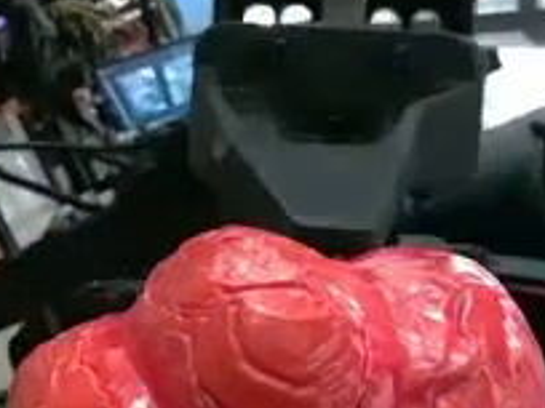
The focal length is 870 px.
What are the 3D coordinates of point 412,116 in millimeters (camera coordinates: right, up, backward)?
(29, 18, -188)

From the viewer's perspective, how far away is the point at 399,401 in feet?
0.281

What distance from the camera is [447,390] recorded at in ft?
0.287

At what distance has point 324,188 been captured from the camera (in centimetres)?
16.5

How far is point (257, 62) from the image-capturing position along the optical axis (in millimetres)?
203

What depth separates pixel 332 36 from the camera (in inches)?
8.14

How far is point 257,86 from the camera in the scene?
0.654 ft

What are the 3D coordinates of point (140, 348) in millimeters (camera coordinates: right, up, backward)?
(-14, -15, -89)

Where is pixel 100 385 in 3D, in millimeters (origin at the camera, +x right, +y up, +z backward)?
(-18, -19, -88)

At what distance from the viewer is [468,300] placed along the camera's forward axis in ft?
0.319

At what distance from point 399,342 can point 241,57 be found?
12.5cm

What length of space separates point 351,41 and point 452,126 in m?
0.032

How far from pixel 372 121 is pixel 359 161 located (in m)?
0.022

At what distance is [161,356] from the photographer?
0.286 ft

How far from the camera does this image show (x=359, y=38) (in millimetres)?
206
